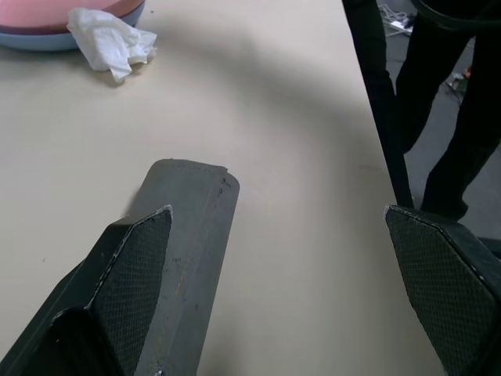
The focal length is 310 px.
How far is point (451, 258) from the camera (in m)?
0.067
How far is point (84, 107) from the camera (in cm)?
26.8
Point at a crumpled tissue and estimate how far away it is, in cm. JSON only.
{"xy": [110, 48], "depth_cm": 28.1}
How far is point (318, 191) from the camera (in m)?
0.224
